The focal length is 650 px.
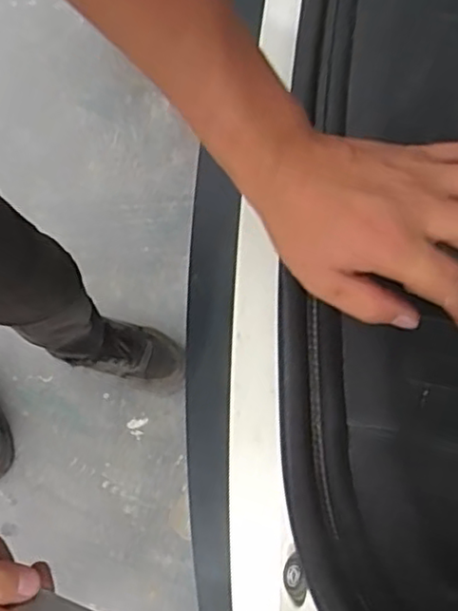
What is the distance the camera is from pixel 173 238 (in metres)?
1.196

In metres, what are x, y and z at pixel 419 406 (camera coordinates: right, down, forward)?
(0.112, 0.060, 0.375)

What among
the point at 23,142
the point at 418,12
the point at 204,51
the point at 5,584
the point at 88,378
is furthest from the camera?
the point at 23,142

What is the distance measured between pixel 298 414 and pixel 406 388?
6.5 centimetres

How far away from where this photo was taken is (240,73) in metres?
0.324

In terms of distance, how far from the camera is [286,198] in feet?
1.086

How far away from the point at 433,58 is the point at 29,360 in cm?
88.7

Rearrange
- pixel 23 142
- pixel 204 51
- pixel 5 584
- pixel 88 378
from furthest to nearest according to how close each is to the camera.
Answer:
pixel 23 142 → pixel 88 378 → pixel 5 584 → pixel 204 51

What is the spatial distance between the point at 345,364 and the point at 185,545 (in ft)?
2.555

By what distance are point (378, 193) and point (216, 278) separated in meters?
0.218

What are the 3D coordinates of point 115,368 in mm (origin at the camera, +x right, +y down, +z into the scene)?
(-186, 105, 1074)

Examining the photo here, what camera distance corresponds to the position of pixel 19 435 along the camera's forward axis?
1103 millimetres

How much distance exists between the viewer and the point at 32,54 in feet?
4.333

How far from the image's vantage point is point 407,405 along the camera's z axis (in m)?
0.377

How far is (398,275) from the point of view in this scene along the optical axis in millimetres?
314

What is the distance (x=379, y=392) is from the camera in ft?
1.247

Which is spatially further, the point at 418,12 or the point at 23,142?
the point at 23,142

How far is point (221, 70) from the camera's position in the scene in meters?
0.318

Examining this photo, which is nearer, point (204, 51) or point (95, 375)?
point (204, 51)

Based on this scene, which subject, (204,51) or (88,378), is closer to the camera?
(204,51)

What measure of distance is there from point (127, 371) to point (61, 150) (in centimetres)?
47.4

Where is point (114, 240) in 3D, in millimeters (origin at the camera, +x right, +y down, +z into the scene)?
(-208, -116, 1202)

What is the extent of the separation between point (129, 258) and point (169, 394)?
0.261 metres
